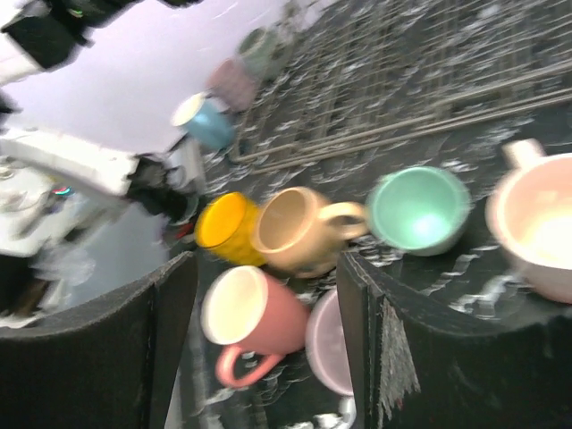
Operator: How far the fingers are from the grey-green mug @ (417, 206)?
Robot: 273mm.
